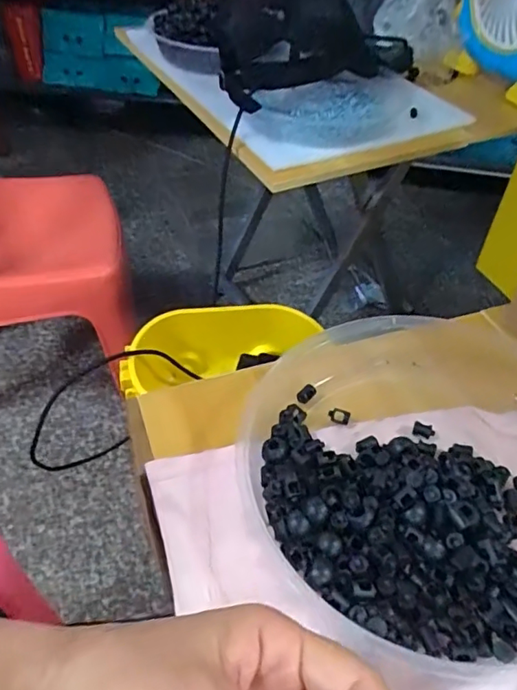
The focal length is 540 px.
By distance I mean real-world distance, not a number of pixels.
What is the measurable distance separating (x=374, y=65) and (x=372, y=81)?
0.064ft

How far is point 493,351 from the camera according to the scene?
1.317 ft

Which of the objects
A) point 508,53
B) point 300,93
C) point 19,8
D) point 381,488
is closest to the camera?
point 381,488

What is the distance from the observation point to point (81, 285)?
81.3 cm

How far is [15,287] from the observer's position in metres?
0.798

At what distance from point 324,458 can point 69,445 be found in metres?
0.735

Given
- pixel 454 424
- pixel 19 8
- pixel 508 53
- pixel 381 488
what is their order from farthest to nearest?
pixel 19 8 → pixel 508 53 → pixel 454 424 → pixel 381 488

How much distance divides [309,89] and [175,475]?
0.582m

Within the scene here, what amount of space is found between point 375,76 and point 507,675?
0.742 metres

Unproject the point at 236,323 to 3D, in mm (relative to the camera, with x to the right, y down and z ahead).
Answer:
(-28, -27, 688)

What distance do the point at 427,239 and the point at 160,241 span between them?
0.768 metres

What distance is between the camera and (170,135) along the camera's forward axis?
1.886 meters

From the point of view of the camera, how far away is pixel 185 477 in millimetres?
336

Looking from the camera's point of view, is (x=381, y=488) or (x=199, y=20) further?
(x=199, y=20)

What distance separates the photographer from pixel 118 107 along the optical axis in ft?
5.954

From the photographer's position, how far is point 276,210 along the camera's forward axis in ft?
4.912

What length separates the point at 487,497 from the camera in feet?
1.021

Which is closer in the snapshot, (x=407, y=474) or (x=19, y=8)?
(x=407, y=474)

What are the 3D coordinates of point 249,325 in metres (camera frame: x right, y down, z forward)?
(-0.012, -0.024, 0.694)

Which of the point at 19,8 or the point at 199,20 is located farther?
the point at 19,8

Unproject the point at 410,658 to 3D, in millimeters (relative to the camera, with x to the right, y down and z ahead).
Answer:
(69, 142, 238)

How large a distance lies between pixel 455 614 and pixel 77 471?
797mm

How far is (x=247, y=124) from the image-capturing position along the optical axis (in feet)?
2.267
